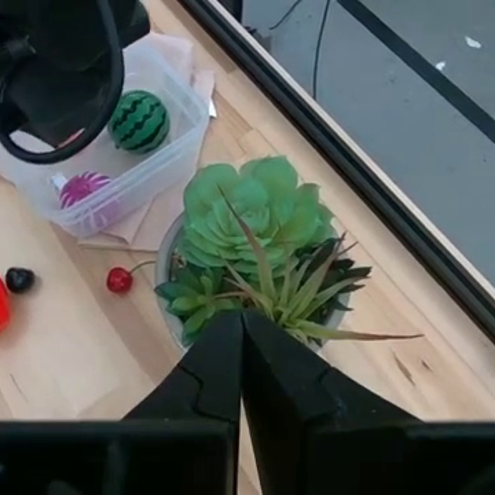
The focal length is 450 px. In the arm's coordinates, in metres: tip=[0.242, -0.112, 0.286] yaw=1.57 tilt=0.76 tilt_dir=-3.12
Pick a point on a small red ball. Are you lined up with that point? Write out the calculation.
Small red ball: pixel (120, 279)
Going straight down, the gripper lands at: (224, 408)
Error right in the picture ≈ -0.093 m
Error up in the picture ≈ 0.109 m
Picture right, in the arm's axes = (cos(yaw), sin(yaw)) = (cos(1.57), sin(1.57)) = (0.001, 1.000)
Picture up, in the arm's axes = (-sin(yaw), cos(yaw)) = (-1.000, 0.001)
Move = error right × picture right + error up × picture up = -0.093 × (0.001, 1.000) + 0.109 × (-1.000, 0.001) = (-0.109, -0.093) m
New position = tip + move = (0.242, -0.112) + (-0.109, -0.093) = (0.133, -0.205) m
Distance to move = √((-0.109)² + (-0.093)²) = 0.143 m
Lined up (within 0.02 m)? 0.143 ≥ 0.02, so no
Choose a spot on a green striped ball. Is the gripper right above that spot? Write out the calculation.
Green striped ball: pixel (139, 125)
Going straight down, the gripper lands at: (224, 408)
Error right in the picture ≈ -0.076 m
Error up in the picture ≈ 0.244 m
Picture right, in the arm's axes = (cos(yaw), sin(yaw)) = (cos(1.57), sin(1.57)) = (0.001, 1.000)
Picture up, in the arm's axes = (-sin(yaw), cos(yaw)) = (-1.000, 0.001)
Move = error right × picture right + error up × picture up = -0.076 × (0.001, 1.000) + 0.244 × (-1.000, 0.001) = (-0.244, -0.076) m
New position = tip + move = (0.242, -0.112) + (-0.244, -0.076) = (-0.002, -0.188) m
Distance to move = √((-0.244)² + (-0.076)²) = 0.256 m
Lined up (within 0.02 m)? 0.256 ≥ 0.02, so no
